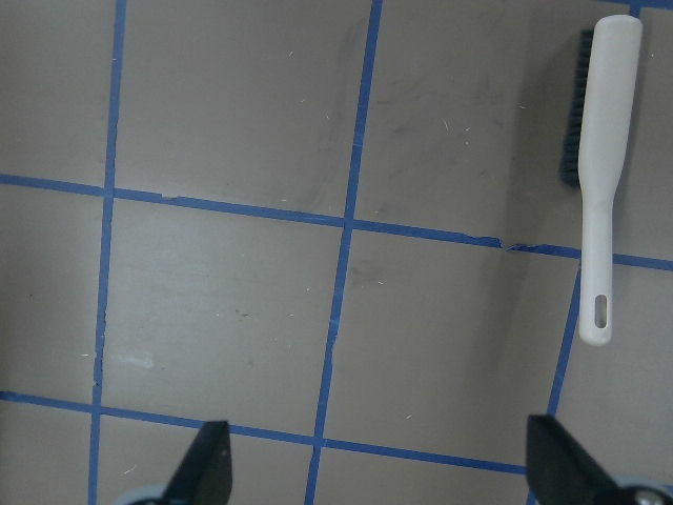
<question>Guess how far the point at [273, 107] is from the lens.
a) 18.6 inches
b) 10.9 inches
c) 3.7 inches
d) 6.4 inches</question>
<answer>a</answer>
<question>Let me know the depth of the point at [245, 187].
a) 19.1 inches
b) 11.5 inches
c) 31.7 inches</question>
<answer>a</answer>
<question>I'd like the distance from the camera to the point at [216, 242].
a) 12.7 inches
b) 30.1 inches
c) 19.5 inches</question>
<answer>c</answer>
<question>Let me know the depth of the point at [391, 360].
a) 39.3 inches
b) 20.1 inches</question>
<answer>b</answer>
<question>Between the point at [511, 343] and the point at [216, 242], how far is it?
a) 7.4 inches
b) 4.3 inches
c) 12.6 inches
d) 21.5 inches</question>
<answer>c</answer>
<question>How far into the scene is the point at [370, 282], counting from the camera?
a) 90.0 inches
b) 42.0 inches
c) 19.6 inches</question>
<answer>c</answer>
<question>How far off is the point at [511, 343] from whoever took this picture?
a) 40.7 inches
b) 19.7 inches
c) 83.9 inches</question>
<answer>b</answer>
